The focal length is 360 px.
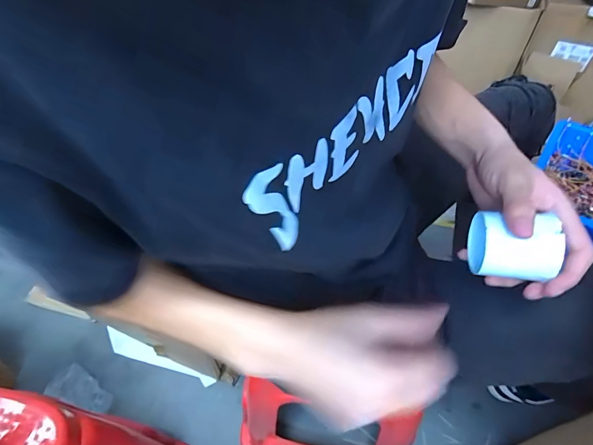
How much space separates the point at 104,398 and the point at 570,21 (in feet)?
6.83

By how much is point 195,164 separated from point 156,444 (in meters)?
0.75

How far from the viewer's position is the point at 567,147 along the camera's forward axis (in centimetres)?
73.1

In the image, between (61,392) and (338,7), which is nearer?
(338,7)

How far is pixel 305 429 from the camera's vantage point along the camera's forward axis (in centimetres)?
73.7

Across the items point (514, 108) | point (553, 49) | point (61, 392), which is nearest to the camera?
point (514, 108)

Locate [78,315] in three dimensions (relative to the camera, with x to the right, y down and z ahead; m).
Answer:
(-0.599, 0.254, 0.999)

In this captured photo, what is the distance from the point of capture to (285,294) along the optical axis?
0.963ft

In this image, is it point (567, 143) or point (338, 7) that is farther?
point (567, 143)

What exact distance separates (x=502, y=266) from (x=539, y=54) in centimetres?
170.0

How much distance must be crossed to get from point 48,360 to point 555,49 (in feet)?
6.84

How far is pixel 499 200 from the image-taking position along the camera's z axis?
11.67 inches

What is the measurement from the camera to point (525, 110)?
1.864 feet

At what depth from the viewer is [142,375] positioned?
0.92 metres

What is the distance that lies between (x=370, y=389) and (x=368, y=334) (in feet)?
0.12

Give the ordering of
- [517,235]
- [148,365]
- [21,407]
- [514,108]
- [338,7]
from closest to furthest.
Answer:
1. [338,7]
2. [517,235]
3. [21,407]
4. [514,108]
5. [148,365]

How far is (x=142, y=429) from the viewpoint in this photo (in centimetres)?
70.0

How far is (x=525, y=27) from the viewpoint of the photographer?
148.9 centimetres

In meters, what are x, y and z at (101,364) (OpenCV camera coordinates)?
(-0.494, 0.359, 0.922)

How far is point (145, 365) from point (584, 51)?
1949 millimetres

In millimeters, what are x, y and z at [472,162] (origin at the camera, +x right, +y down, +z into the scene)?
(170, -58, 352)

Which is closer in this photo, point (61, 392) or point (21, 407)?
point (21, 407)

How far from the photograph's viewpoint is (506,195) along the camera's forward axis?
285 mm
